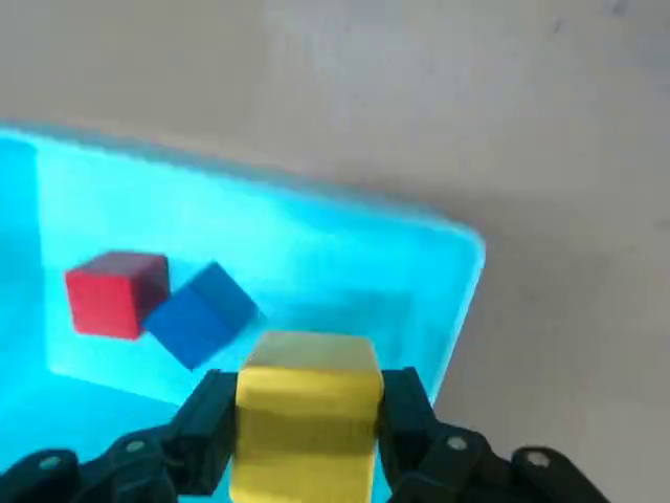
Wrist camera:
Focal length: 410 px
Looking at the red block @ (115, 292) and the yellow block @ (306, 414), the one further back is the red block.
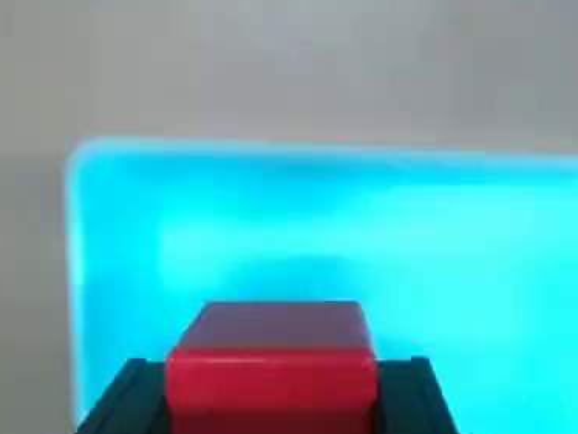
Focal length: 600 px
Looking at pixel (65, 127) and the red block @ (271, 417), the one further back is pixel (65, 127).
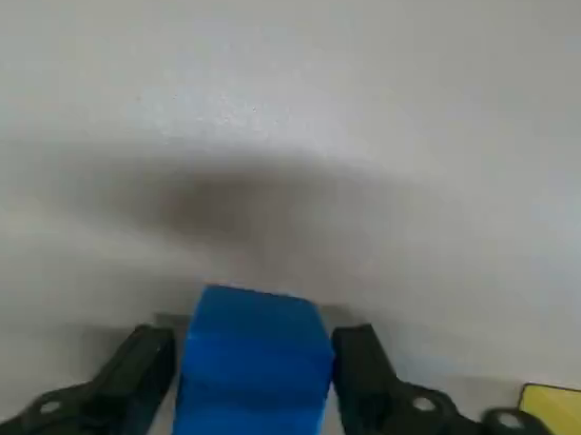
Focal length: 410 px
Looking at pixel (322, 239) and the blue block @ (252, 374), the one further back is pixel (322, 239).
